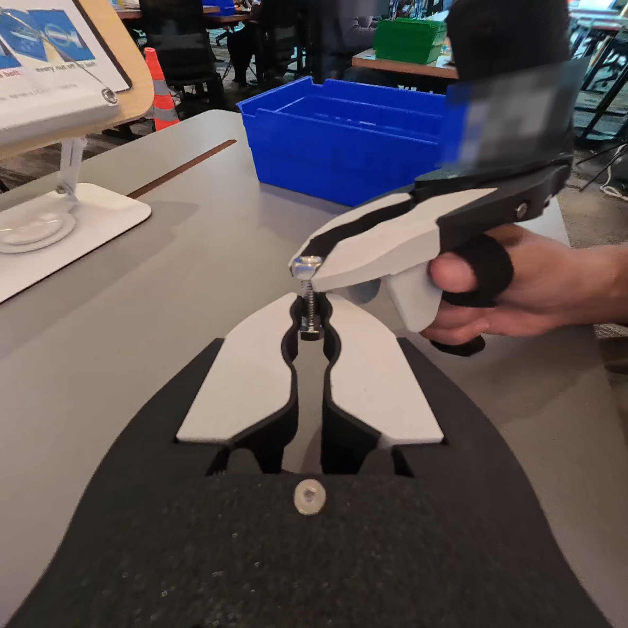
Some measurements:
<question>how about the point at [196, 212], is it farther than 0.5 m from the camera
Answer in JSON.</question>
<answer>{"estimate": false}</answer>
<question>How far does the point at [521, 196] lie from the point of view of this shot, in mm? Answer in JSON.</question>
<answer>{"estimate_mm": 107}</answer>
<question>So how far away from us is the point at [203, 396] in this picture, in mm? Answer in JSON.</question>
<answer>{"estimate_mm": 73}</answer>
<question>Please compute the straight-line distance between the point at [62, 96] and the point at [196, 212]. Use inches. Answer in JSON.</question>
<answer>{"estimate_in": 6.1}</answer>
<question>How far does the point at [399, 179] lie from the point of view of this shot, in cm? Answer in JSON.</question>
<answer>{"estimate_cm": 32.4}</answer>
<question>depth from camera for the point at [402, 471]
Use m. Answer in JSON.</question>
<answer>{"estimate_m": 0.060}</answer>
